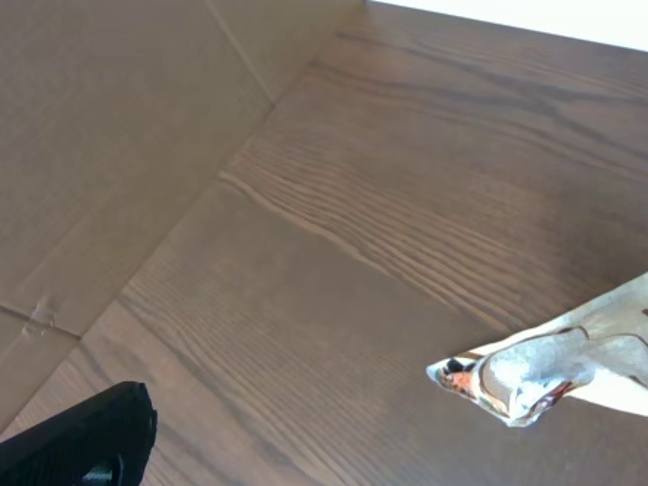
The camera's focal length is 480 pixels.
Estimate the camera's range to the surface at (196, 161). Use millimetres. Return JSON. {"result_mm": 609}
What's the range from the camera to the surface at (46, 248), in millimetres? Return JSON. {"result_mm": 522}
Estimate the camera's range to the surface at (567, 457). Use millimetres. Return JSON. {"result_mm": 338}
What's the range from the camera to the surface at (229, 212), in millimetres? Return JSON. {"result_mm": 599}
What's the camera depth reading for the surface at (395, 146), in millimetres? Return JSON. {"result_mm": 544}
